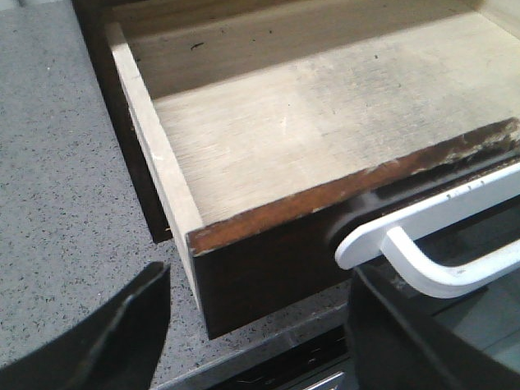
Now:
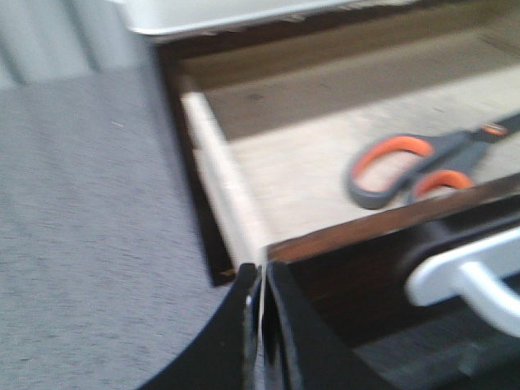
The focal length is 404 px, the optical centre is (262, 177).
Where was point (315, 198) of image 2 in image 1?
[256, 157]
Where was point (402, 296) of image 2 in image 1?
[332, 260]
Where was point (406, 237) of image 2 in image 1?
[334, 212]
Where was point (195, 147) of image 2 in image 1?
[126, 105]
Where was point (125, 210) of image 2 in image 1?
[62, 165]
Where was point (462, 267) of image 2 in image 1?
[389, 234]
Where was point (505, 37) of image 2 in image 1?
out of view
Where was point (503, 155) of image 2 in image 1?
[442, 109]
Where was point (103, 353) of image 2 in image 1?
[46, 315]
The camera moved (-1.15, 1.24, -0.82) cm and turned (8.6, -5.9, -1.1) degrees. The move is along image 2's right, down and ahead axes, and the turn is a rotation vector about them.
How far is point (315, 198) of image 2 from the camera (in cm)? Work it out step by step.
Same point in image 1: (256, 157)
Lens distortion: small
With the camera's turn undone = (256, 157) rotated by (-8.6, 5.9, 1.1) degrees = (298, 218)
Disparity in y = 218 − 198 = 20 px
Pixels from centre = 218 − 177 = 41 px
Depth = (focal length × move down − pixels from centre × move ahead) / disparity = (404 × 1.24 − 41 × (-0.82)) / 20 = (500.96 − (-33.62)) / 20 = 534.58 / 20 = 26.7 cm
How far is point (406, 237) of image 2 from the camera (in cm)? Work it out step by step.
Same point in image 1: (334, 212)
Lens distortion: small
With the camera's turn undone = (334, 212) rotated by (-8.6, 5.9, 1.1) degrees = (379, 278)
Disparity in y = 278 − 237 = 41 px
Pixels from centre = 278 − 177 = 101 px
Depth = (focal length × move down − pixels from centre × move ahead) / disparity = (404 × 1.24 − 101 × (-0.82)) / 41 = (500.96 − (-82.82)) / 41 = 583.78 / 41 = 14.2 cm
